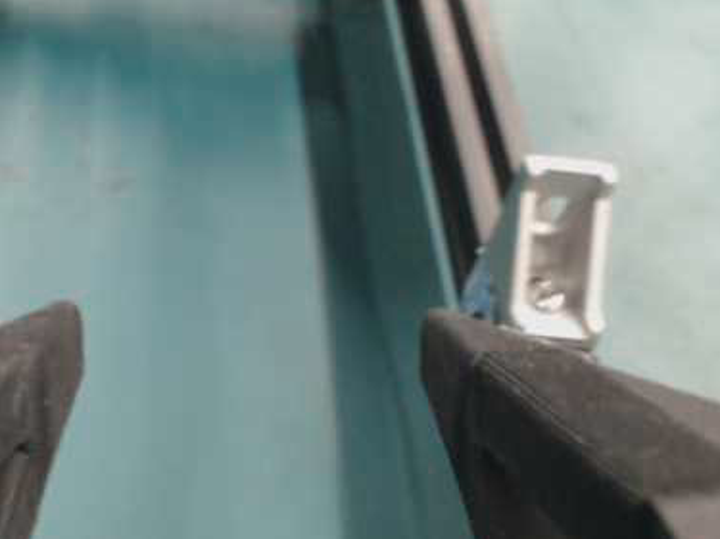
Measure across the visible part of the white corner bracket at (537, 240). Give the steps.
Real span ~ 2.3 cm
Edges: (495, 228), (606, 260)
Span in the image = sqrt((606 - 495)**2 + (260 - 228)**2) = 116 px
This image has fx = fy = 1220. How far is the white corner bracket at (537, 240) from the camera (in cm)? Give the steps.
Depth = focal length * real span / span in the image = 1220 * 2.3 / 116 = 24.2 cm
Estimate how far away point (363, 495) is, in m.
0.260
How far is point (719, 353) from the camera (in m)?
0.313
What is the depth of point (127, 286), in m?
0.294
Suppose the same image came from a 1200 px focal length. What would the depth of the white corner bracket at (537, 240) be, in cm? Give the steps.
Depth = focal length * real span / span in the image = 1200 * 2.3 / 116 = 23.8 cm
